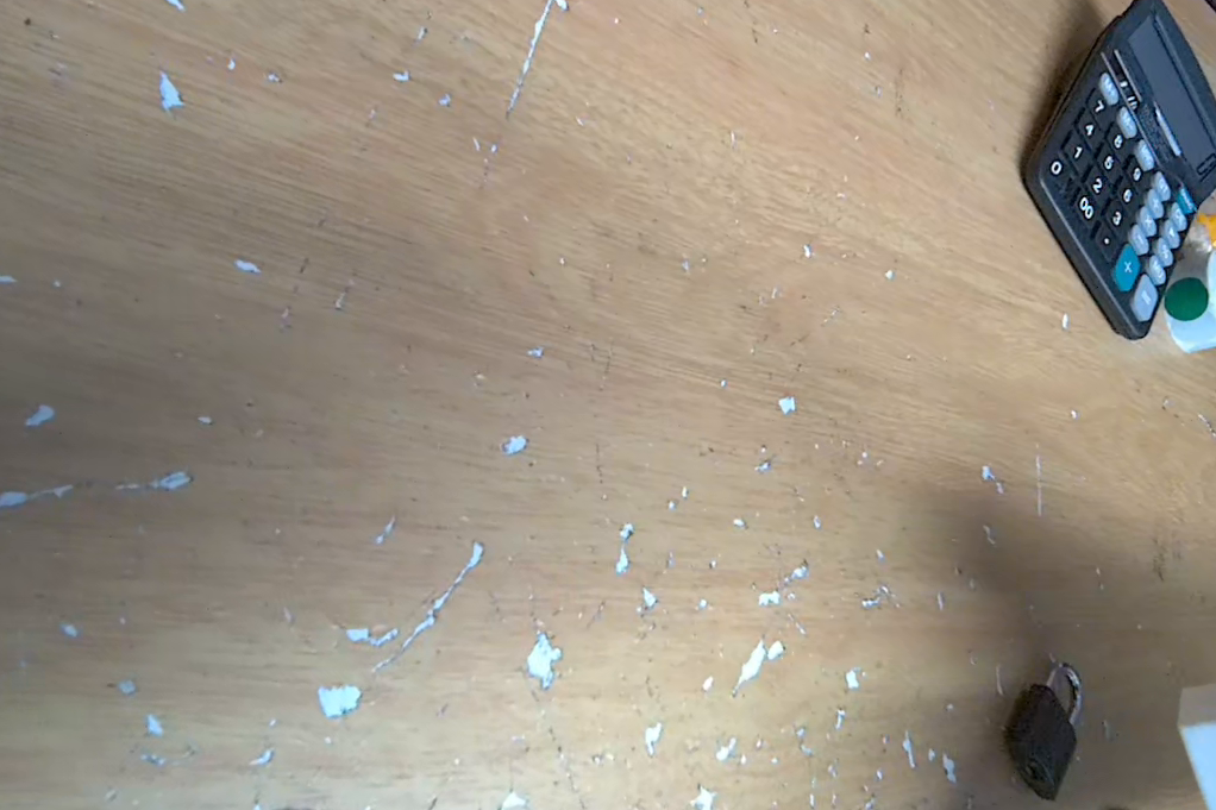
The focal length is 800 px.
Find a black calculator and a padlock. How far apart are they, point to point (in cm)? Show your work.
Black calculator: at (1134, 150), depth ≈ 43.7 cm
Padlock: at (1039, 735), depth ≈ 32.2 cm
Offset across the image ≈ 27.3 cm
Depth offset = 43.7 - 32.2 = 11.5 cm
Total distance = √(offset across the image² + depth offset²) = √(27.3² + 11.5²) = 29.6 cm
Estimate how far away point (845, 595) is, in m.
0.282
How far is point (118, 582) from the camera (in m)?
0.158
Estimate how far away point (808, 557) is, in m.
0.274
